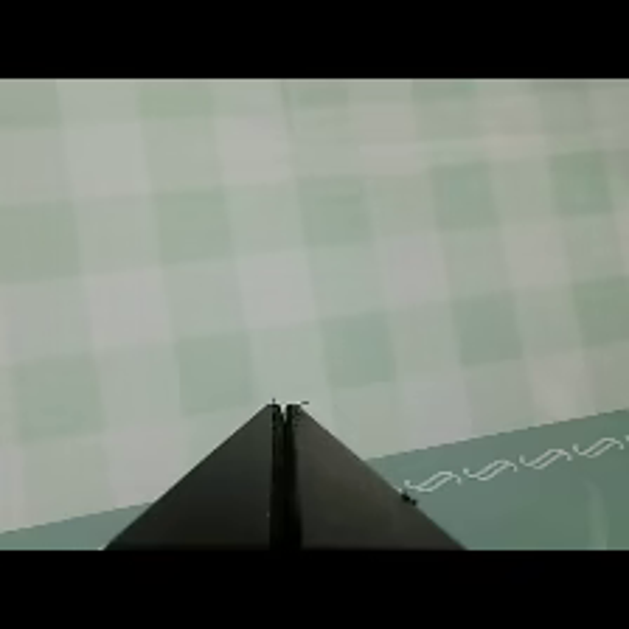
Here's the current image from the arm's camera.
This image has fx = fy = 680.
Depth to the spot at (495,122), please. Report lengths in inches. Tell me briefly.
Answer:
The spot at (495,122) lies at roughly 16 inches from the camera.
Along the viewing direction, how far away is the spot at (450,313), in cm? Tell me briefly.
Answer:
Relative to the camera, the spot at (450,313) sits at a depth of 38 centimetres.
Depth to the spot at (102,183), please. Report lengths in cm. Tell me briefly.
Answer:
The spot at (102,183) has a depth from the camera of 35 centimetres.
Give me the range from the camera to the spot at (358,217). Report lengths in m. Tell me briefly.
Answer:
The spot at (358,217) has a depth from the camera of 0.37 metres.
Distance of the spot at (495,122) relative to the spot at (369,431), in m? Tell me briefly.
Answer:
The spot at (495,122) lies at a distance from the spot at (369,431) of about 0.20 metres.
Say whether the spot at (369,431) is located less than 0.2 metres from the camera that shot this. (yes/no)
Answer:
no
